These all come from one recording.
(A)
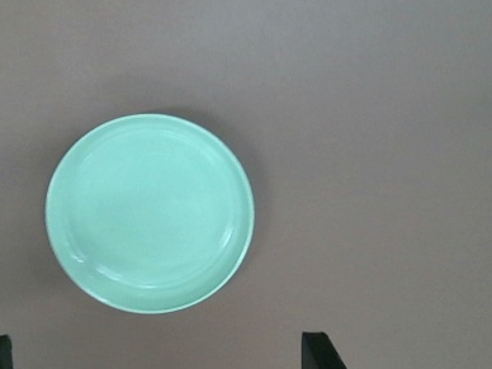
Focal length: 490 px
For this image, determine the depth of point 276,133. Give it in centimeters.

48.4

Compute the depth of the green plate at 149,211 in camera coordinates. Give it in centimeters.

48.5

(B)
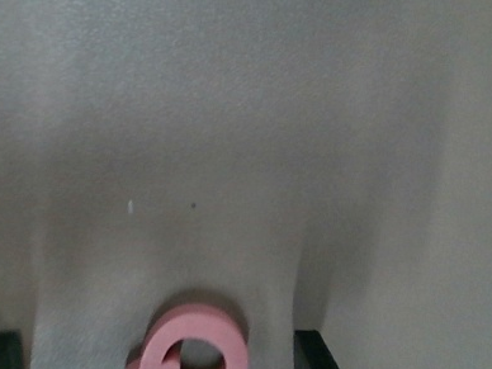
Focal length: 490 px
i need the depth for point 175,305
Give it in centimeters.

15.0

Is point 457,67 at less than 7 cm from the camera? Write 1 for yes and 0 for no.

0

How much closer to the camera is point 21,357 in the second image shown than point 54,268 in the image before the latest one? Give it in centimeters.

34.6

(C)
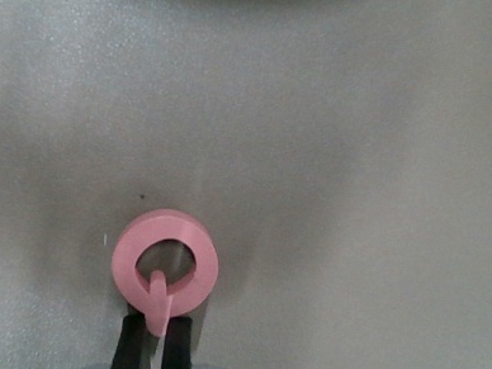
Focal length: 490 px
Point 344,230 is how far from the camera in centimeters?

16.8

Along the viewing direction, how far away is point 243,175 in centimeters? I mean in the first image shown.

46.4

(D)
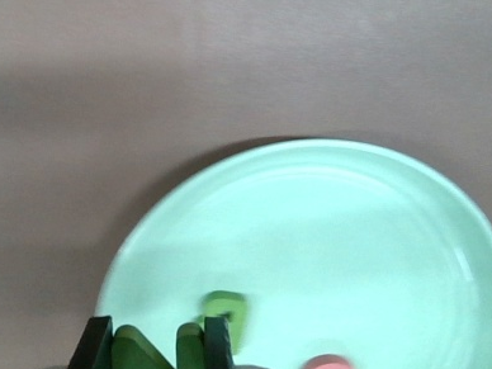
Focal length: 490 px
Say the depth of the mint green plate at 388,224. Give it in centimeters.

25.1

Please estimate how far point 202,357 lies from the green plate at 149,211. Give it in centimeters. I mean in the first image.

17.1

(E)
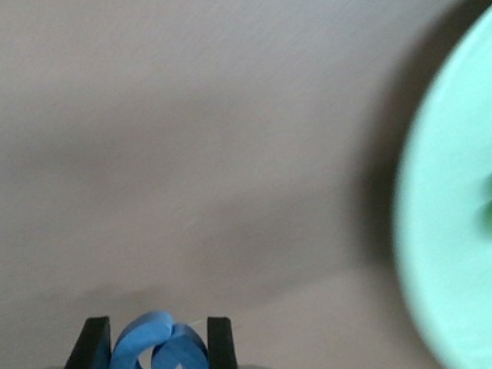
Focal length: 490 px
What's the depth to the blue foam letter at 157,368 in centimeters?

14.8

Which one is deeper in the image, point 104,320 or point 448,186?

point 448,186

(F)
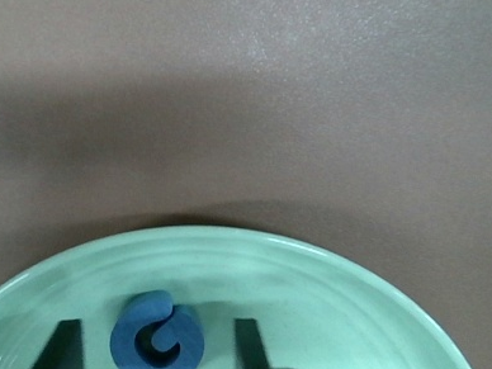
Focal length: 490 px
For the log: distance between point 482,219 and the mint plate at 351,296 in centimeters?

5.3

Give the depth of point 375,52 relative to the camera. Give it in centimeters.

16.0

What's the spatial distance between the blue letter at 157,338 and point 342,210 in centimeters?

7.6

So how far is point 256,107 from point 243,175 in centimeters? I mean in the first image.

6.9

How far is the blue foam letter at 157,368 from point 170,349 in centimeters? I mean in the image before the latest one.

0.7

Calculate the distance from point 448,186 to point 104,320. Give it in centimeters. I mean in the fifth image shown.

14.3

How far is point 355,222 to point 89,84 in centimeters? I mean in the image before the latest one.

12.2

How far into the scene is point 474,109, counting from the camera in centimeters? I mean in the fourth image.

24.6

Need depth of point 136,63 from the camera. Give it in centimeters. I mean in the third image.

14.3

